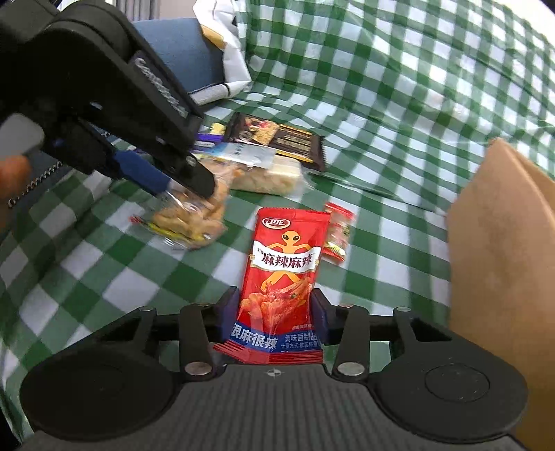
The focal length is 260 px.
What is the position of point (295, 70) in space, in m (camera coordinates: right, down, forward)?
(0.041, -0.320, 0.437)

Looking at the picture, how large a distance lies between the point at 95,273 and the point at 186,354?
153mm

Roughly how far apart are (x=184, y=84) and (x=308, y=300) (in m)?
0.377

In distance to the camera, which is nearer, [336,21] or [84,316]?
[84,316]

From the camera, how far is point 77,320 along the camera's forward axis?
13.5 centimetres

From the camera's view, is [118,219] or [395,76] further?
[395,76]

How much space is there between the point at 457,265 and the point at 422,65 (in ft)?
1.257

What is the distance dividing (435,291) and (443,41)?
47.1 cm

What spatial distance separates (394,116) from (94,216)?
49.8 cm

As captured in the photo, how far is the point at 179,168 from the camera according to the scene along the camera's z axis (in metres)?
0.125

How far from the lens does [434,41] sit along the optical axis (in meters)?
0.321

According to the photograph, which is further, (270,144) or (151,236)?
(270,144)

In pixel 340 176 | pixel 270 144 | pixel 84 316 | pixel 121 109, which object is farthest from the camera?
pixel 340 176

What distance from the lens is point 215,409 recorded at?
4.3 centimetres

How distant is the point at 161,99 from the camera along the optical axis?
7.7 cm

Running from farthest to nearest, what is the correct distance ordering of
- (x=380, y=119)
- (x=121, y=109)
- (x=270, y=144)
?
(x=380, y=119)
(x=270, y=144)
(x=121, y=109)

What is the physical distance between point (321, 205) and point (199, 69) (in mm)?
312

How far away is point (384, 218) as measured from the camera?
0.271 metres

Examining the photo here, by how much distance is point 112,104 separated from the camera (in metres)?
0.073

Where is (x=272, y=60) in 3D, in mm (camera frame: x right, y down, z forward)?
(-4, -343, 433)

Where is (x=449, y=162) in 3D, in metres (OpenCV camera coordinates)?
(0.310, -0.124, 0.371)

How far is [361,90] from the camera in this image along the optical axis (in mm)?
415

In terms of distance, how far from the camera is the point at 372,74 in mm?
384
